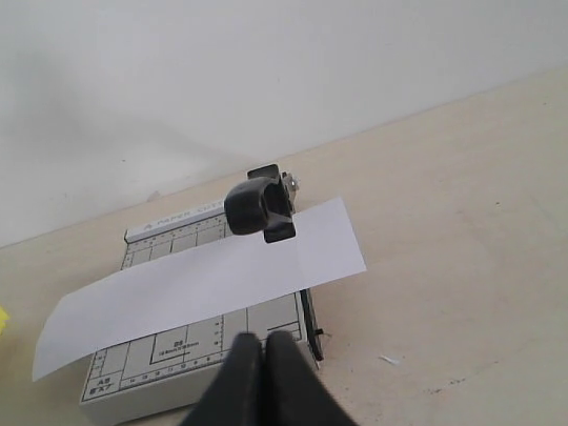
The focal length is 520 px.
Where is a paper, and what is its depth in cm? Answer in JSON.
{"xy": [200, 283], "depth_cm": 45.2}
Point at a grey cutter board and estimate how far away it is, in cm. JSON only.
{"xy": [154, 373], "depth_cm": 38.3}
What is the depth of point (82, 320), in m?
0.471
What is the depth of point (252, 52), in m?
0.595
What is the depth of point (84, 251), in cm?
65.6
